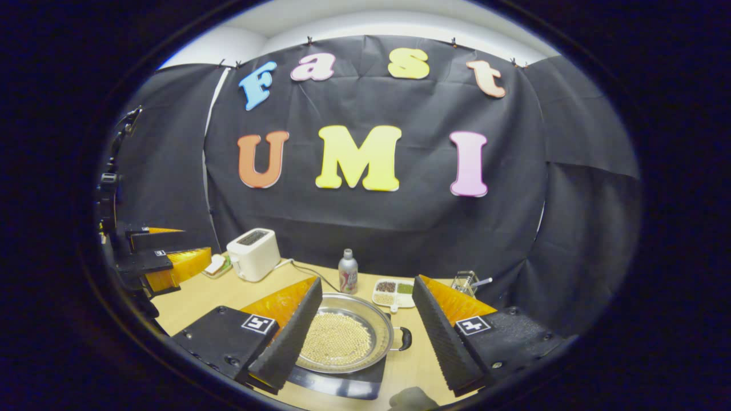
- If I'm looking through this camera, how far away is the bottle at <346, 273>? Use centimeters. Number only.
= 56
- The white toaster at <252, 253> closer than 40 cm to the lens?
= No
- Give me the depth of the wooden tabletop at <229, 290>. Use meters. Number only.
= 0.51
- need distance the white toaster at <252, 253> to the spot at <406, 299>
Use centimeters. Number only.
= 60
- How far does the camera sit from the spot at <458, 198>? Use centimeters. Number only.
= 70
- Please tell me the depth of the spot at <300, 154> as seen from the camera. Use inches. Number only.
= 31
